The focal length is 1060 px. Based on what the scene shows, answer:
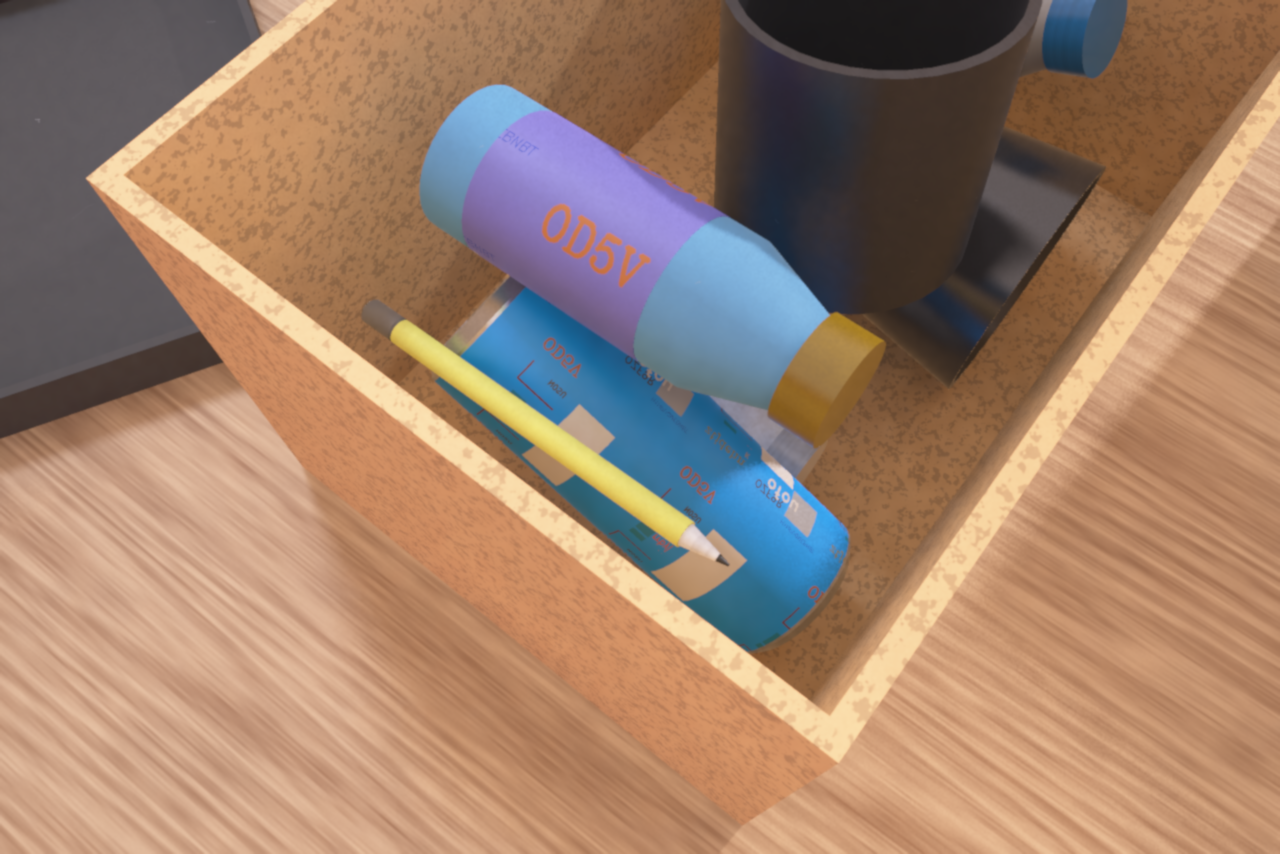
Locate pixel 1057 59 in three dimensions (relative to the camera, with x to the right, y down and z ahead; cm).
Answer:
(13.1, -11.5, 33.1)

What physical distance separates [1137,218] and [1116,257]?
0.074ft

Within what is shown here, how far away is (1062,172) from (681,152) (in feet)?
0.538

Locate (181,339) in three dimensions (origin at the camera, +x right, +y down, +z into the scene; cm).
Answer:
(-16.6, -3.2, 38.3)

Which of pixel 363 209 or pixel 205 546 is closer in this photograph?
pixel 363 209

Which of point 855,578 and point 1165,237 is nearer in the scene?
point 1165,237

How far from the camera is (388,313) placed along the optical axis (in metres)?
0.293

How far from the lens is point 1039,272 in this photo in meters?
0.423

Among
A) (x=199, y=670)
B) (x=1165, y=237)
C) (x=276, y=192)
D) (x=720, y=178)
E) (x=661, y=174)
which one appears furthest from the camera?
(x=661, y=174)

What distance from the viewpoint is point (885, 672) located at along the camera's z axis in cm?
19.1

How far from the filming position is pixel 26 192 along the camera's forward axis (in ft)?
1.422

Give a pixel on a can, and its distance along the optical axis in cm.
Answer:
[669,460], 29.8 cm

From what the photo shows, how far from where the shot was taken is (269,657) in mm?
360

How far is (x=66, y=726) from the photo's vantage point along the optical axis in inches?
13.77

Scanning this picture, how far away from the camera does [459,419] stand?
394 millimetres

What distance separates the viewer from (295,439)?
13.43 inches

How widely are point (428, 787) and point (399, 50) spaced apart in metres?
0.226

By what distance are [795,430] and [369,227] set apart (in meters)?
0.154

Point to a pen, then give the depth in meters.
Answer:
(540,431), 0.273 meters
